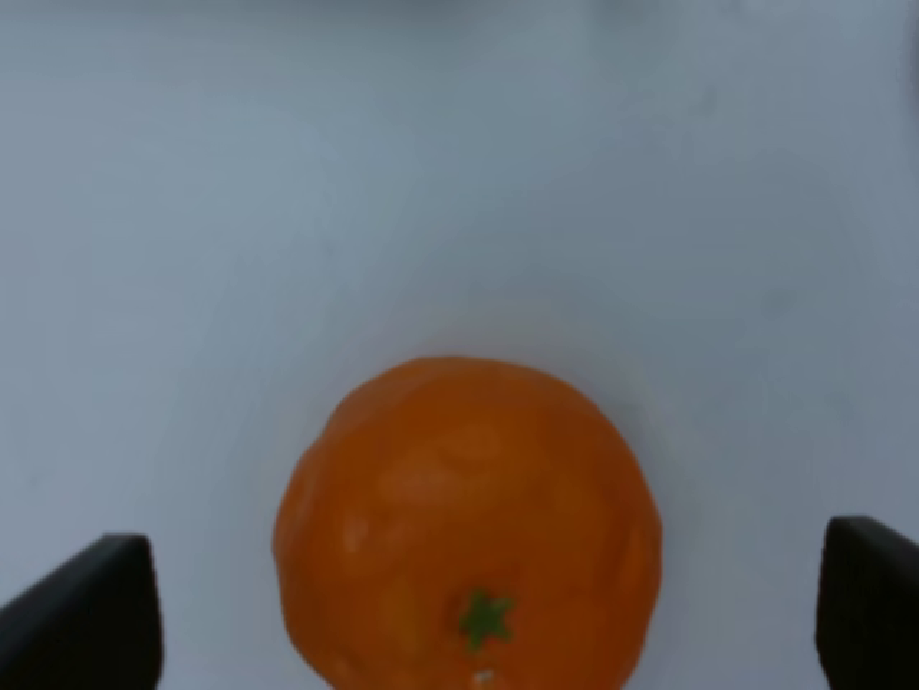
Prompt: Along the gripper's forward direction, how far do the fingertips have left to the orange?
Response: 16 millimetres

Prompt: how much to nudge the hand left or right for the orange
Response: left: 3 millimetres

